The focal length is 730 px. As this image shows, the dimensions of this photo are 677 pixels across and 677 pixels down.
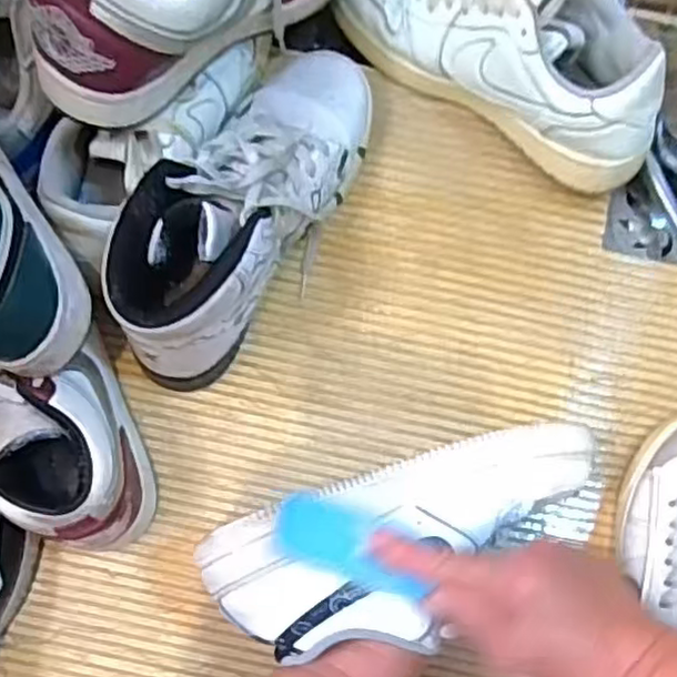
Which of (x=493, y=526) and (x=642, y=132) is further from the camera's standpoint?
(x=642, y=132)

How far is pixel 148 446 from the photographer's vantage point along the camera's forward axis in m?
0.548

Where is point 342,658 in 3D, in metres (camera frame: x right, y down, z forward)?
(0.003, 0.187, 0.392)

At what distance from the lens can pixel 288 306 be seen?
0.592 m

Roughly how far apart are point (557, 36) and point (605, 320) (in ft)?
0.655

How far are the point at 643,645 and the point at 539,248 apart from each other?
358 mm

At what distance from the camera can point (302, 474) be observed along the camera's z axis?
55.1 centimetres

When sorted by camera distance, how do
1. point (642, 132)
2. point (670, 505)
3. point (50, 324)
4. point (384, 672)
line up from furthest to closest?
point (642, 132) > point (670, 505) > point (50, 324) > point (384, 672)

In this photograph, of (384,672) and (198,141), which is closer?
(384,672)

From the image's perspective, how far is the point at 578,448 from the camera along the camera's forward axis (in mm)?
477

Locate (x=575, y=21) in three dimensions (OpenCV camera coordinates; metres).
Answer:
(0.170, -0.215, 0.611)

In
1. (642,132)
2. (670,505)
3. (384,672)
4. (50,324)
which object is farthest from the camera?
(642,132)

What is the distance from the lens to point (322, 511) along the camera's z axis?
40.4 centimetres

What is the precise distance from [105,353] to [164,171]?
15.3 cm

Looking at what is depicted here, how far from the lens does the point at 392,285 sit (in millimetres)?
598

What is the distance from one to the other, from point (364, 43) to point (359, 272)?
181 mm

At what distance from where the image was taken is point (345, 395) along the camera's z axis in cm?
56.8

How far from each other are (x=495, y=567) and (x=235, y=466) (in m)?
0.252

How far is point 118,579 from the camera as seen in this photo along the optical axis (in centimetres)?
52.2

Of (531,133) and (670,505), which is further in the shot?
(531,133)

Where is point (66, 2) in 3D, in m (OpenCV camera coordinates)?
(-0.159, -0.183, 0.482)

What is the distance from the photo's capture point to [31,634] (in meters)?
0.504

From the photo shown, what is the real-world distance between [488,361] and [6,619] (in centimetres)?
41.7
